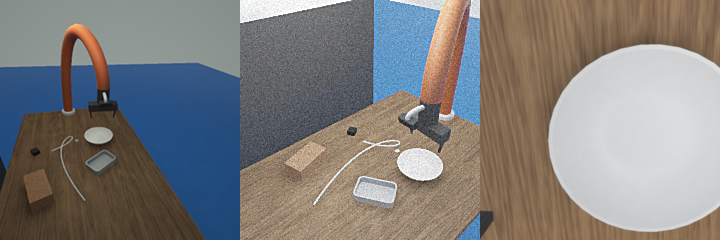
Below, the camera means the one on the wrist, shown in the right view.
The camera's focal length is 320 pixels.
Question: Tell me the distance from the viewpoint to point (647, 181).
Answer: 28.1 cm

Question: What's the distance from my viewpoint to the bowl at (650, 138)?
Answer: 27.0 cm

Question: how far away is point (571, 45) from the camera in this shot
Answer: 25.3 cm

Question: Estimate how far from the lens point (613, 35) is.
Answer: 24.8 cm

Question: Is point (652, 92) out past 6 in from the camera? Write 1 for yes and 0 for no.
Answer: 1

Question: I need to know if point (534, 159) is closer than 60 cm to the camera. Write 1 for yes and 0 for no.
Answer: 1

